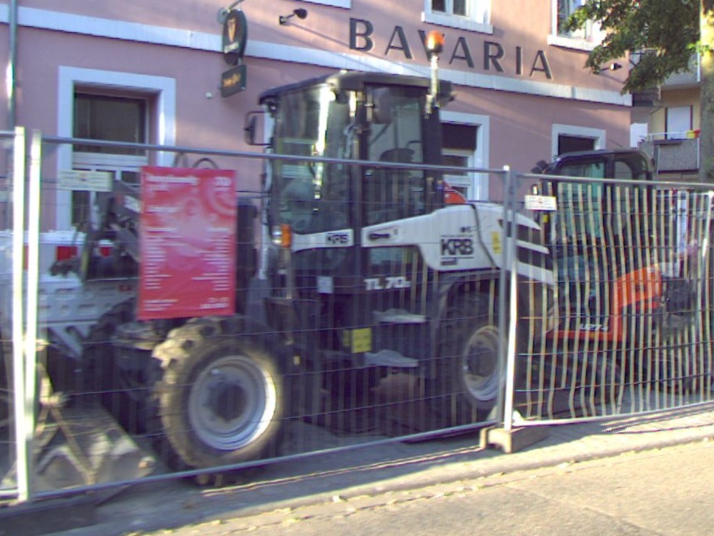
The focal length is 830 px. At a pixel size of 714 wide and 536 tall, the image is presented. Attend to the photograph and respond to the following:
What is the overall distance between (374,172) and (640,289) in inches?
161

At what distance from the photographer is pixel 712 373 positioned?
846 cm

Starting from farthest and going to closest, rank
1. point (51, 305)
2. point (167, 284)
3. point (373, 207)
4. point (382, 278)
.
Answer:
point (51, 305), point (382, 278), point (373, 207), point (167, 284)

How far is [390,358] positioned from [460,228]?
116cm

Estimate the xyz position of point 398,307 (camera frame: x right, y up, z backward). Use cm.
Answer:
(31, -28, -629)

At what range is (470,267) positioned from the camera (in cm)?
650

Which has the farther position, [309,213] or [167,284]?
[309,213]

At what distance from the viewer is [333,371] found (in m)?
7.45

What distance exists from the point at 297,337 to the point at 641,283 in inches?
174

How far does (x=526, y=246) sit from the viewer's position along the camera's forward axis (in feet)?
23.1

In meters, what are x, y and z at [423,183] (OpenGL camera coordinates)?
(0.52, 0.64, -6.47)

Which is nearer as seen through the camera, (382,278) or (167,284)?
(167,284)

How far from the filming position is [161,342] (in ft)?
16.3

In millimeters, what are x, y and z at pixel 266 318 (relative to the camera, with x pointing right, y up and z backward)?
(-625, -334, -5719)

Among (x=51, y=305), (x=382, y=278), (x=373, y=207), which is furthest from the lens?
(x=51, y=305)

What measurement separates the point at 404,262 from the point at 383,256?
179mm

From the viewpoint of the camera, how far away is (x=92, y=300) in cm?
696

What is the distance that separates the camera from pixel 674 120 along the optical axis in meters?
31.2

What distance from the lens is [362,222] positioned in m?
6.06

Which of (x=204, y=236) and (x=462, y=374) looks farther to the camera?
(x=462, y=374)

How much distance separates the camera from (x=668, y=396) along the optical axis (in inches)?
317

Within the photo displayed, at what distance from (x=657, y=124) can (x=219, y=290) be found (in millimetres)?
29805

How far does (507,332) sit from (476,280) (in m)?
0.64
